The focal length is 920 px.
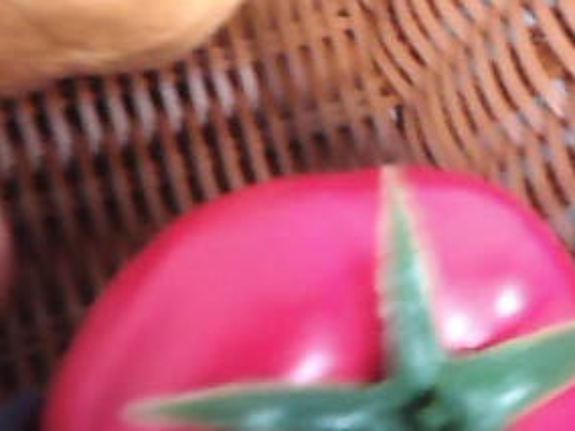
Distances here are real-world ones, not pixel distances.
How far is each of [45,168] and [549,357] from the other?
0.11 meters

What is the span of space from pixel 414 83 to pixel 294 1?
1.29 inches

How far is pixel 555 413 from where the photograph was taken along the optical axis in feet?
0.33

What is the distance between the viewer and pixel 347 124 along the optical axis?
0.19 meters

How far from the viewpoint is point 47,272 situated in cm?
17.6

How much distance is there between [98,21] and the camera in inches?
5.77

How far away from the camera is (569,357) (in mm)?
99

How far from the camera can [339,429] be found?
0.313 ft

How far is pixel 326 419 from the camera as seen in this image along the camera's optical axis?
96 mm

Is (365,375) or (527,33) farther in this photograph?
(527,33)

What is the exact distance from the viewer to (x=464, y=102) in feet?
0.56

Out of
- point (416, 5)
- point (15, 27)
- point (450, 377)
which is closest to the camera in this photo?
point (450, 377)

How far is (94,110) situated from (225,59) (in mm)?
28

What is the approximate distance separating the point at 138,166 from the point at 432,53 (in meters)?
0.06

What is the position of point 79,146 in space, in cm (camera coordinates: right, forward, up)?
(-4.0, 18.2, 1.3)

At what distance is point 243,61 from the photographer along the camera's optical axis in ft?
0.62

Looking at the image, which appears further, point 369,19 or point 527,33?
point 369,19

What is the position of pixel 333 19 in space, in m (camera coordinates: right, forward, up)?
(0.010, 0.193, 0.042)

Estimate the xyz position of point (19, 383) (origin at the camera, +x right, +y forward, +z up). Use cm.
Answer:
(-4.7, 17.0, -3.0)

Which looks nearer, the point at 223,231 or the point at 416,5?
the point at 223,231

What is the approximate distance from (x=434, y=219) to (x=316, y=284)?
0.060ft

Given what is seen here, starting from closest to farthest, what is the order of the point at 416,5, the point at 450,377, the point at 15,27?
the point at 450,377 → the point at 15,27 → the point at 416,5
